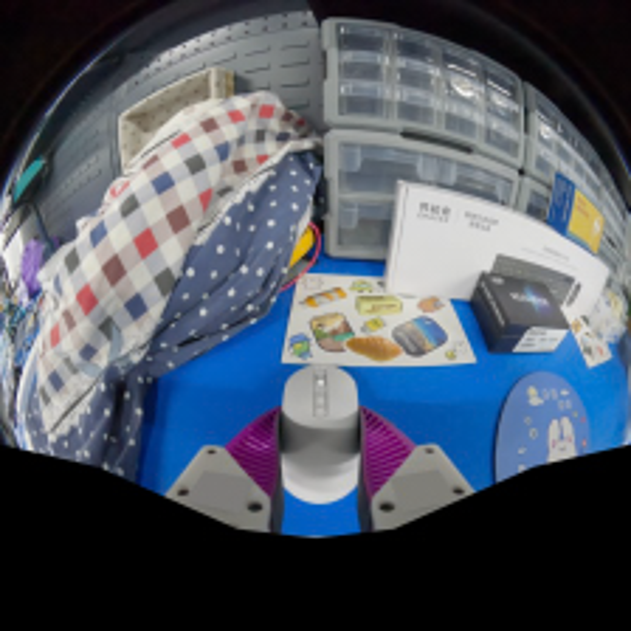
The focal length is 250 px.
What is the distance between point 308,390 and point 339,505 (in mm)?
100

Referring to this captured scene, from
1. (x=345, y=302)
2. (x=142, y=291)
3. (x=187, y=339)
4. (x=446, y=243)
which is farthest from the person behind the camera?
(x=345, y=302)

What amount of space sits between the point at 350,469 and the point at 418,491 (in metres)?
0.08

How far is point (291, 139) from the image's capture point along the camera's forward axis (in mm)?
283

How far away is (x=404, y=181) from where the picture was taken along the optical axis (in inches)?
10.29

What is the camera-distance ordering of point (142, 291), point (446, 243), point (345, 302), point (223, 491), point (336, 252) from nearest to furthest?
1. point (223, 491)
2. point (142, 291)
3. point (446, 243)
4. point (345, 302)
5. point (336, 252)

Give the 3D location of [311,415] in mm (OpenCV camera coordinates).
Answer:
(-3, 54, 125)

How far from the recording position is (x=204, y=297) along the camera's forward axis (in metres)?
0.22

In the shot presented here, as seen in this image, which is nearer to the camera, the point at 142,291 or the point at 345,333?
the point at 142,291

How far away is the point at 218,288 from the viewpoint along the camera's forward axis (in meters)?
0.22

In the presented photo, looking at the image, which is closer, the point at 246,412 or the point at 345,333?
the point at 246,412

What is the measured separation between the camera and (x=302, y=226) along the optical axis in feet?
0.90

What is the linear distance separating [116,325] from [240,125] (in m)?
0.24

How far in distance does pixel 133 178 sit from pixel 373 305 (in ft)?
0.98

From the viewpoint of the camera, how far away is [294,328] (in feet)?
0.89

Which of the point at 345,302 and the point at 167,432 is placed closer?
the point at 167,432

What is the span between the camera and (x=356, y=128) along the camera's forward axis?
22.6 centimetres

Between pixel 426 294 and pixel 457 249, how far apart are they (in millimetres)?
75

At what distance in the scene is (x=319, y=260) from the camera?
1.209 ft

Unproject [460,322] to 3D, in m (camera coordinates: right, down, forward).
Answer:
(0.181, 0.010, 0.271)

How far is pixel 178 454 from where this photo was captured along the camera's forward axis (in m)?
0.16

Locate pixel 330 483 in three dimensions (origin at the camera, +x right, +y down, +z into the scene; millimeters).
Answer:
(10, 112, 136)

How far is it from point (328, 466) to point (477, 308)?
0.891 ft
